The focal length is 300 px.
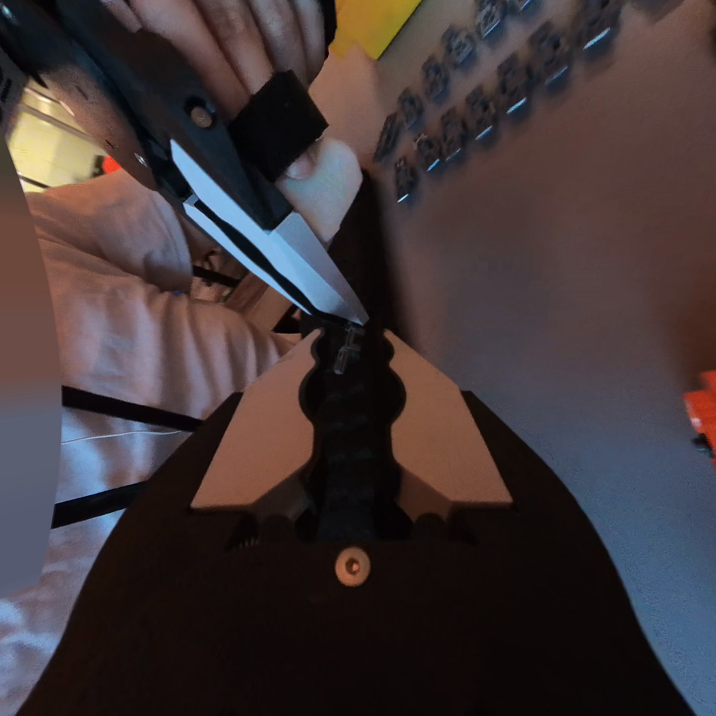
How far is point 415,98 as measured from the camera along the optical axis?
22.8cm

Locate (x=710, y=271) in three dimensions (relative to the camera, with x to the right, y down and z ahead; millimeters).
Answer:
(124, -31, 106)

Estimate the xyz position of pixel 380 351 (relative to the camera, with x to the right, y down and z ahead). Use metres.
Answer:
(0.014, -0.004, 0.193)

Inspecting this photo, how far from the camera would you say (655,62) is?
128 mm

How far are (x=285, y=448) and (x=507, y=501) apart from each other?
0.05m

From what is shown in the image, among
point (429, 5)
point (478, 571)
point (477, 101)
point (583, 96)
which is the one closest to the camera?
point (478, 571)

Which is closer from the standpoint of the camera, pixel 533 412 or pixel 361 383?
pixel 533 412

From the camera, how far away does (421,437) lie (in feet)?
0.26

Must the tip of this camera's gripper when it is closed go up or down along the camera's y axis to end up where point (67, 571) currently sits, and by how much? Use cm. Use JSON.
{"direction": "down", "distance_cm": 15.6}

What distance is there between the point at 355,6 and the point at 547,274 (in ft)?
0.91

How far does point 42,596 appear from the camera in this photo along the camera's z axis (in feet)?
0.63

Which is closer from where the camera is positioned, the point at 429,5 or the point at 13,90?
the point at 13,90

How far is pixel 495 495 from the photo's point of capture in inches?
2.57

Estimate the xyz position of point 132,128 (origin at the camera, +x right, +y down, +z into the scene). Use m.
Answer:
(-0.076, -0.078, 0.102)

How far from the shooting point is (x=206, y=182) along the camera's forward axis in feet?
0.35

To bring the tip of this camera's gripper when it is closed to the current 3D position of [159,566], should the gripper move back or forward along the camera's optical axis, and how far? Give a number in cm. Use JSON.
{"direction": "back", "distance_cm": 9.9}

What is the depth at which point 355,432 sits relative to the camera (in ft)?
0.64

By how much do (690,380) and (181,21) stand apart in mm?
203

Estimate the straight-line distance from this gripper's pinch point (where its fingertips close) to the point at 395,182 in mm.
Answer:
147

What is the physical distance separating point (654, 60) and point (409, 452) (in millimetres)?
196

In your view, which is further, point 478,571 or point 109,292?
point 109,292

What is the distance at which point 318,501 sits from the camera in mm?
212

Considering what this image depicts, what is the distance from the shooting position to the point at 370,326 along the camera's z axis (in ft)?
0.67

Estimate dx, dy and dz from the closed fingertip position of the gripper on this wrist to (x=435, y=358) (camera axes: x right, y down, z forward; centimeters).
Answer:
(4.9, 1.4, 3.1)

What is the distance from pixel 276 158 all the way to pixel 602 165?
0.14m

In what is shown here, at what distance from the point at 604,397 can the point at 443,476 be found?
0.10 m

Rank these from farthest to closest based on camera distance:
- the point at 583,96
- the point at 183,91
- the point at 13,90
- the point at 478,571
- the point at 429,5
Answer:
the point at 429,5
the point at 583,96
the point at 13,90
the point at 183,91
the point at 478,571
